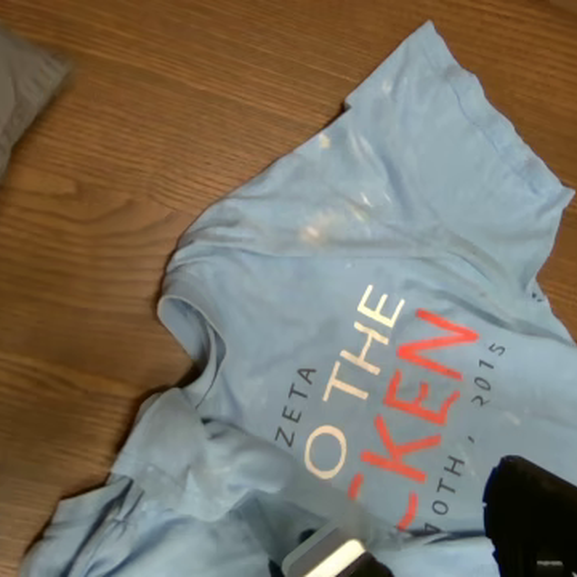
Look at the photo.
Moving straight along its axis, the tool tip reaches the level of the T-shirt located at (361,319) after 26.6 centimetres.
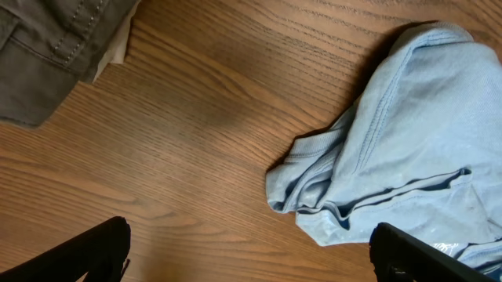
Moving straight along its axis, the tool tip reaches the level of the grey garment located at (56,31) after 5.9 centimetres.
